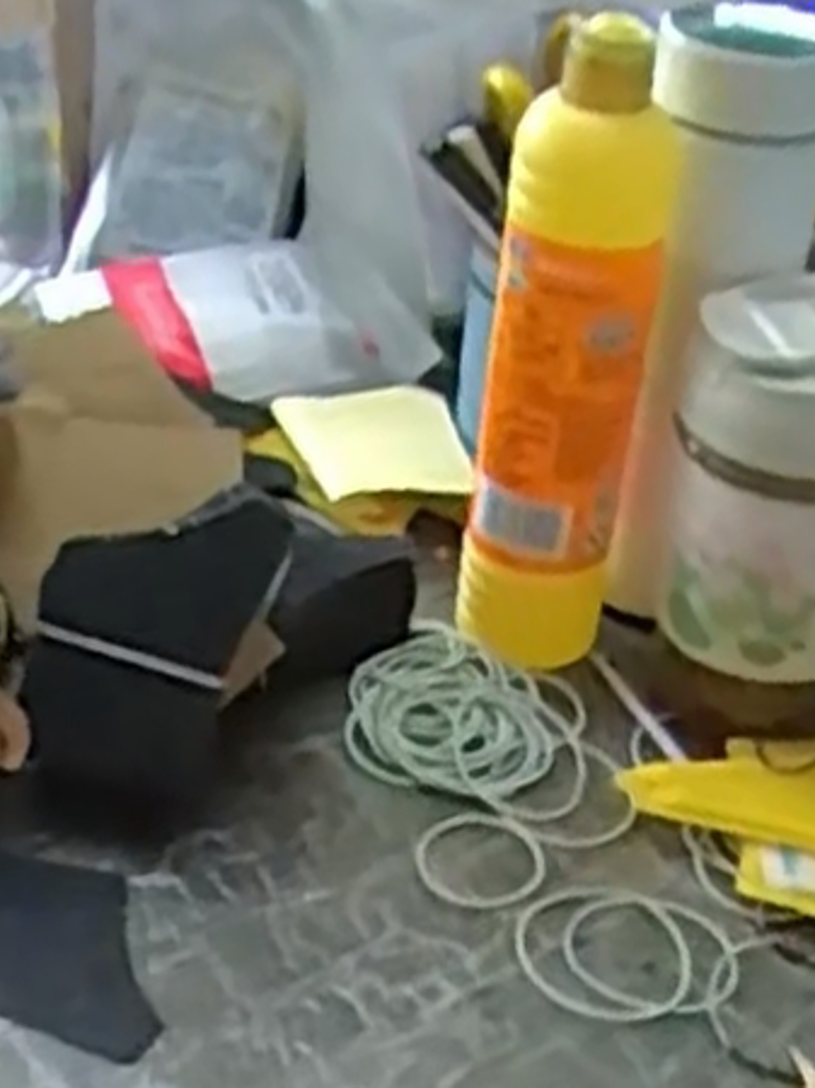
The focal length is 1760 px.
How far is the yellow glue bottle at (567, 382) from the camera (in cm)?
61.3
